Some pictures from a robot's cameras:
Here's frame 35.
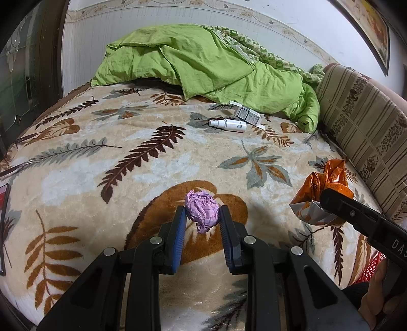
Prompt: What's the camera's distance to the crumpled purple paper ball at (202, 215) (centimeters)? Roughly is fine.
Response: 11

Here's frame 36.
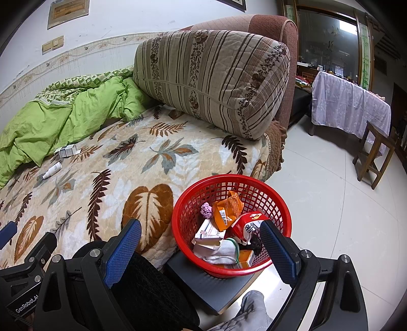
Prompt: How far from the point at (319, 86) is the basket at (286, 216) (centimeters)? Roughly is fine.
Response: 163

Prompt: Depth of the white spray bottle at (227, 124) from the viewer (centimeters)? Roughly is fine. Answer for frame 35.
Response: 38

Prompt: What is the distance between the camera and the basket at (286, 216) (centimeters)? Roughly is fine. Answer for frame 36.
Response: 24

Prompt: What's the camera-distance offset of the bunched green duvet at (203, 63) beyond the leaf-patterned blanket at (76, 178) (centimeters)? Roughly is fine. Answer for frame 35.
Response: 28

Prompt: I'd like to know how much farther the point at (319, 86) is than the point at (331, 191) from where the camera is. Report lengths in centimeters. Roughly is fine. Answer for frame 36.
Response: 23

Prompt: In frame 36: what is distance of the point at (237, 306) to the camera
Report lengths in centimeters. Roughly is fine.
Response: 33

